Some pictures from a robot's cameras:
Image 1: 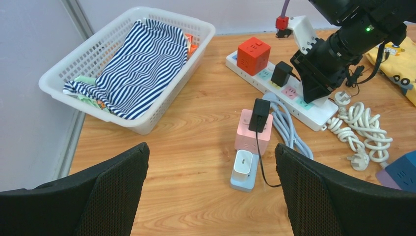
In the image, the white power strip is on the right.
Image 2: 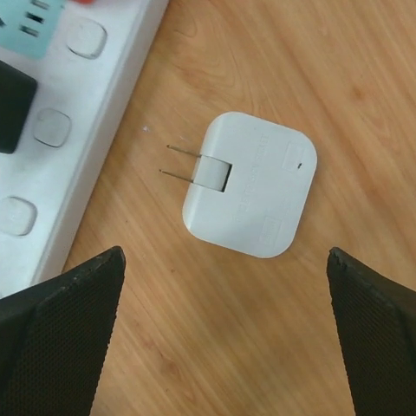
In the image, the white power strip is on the left.
